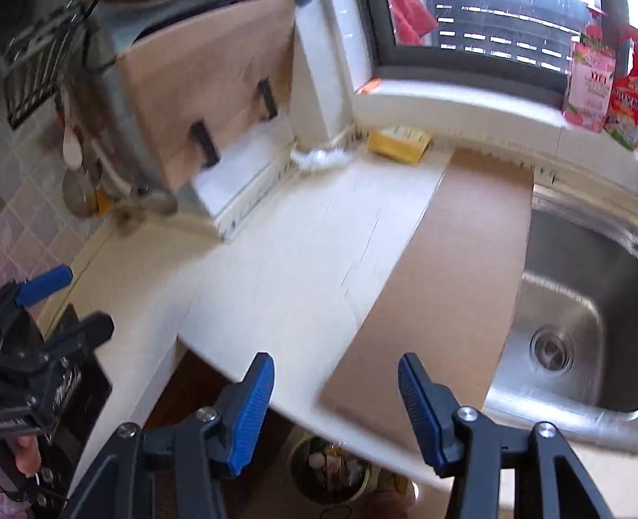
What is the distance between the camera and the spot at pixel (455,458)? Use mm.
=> 57
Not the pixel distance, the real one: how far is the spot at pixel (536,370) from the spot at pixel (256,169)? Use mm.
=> 681
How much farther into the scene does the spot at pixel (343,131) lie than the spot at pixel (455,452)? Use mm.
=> 521
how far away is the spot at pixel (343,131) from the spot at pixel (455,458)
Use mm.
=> 621
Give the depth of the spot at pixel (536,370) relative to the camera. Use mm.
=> 403
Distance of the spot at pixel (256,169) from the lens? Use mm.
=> 540
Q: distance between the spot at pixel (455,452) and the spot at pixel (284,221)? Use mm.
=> 462
